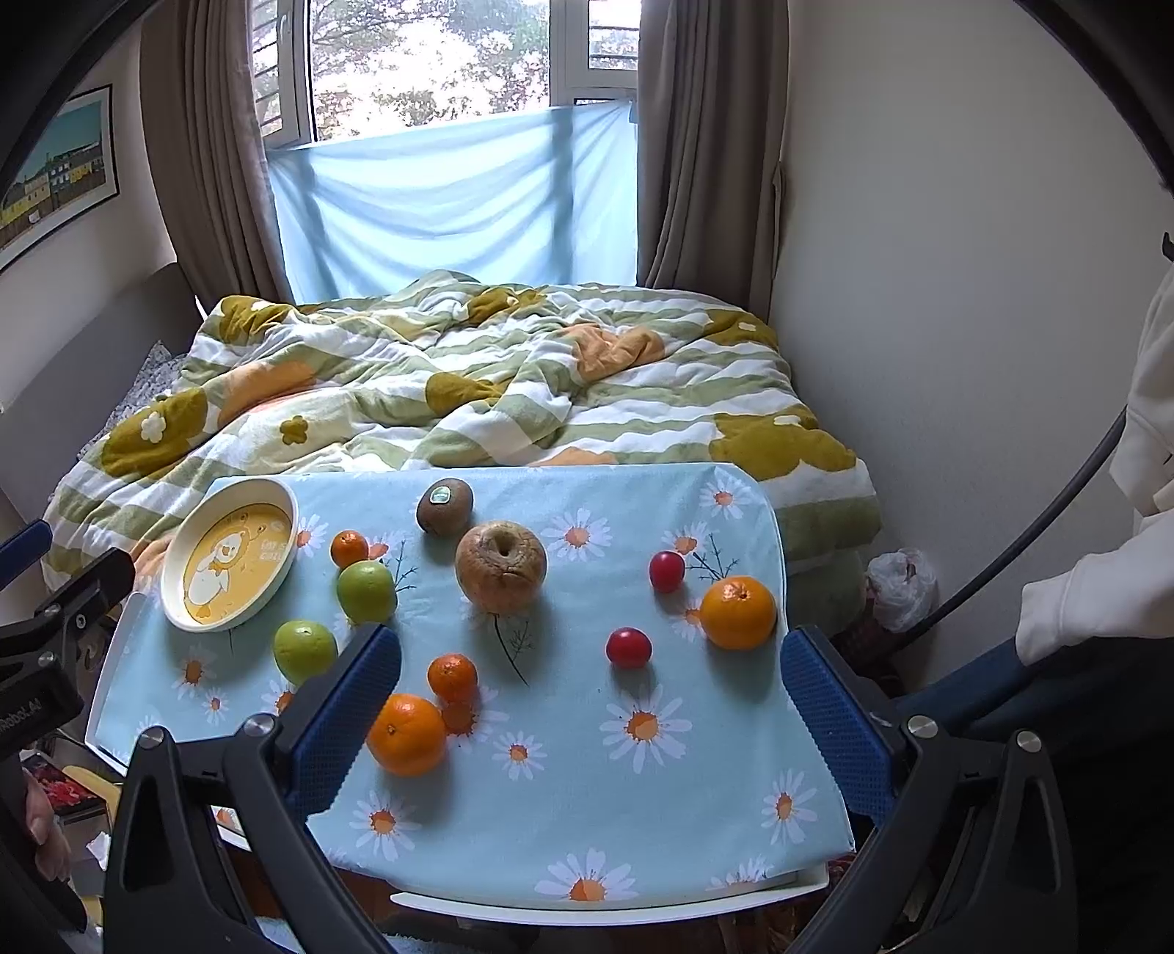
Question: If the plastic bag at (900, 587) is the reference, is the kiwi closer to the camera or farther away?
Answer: closer

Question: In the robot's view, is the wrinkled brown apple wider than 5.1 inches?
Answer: no

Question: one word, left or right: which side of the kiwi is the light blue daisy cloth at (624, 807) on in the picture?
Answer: right

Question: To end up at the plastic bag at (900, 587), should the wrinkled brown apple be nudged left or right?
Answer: right

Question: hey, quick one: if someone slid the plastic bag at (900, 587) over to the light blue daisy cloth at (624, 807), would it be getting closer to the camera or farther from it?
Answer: closer

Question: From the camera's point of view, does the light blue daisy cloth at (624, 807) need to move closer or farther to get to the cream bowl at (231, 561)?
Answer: farther

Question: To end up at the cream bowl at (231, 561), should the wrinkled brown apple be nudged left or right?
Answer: left

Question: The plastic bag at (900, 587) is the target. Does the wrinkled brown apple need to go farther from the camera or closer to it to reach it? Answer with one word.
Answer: farther

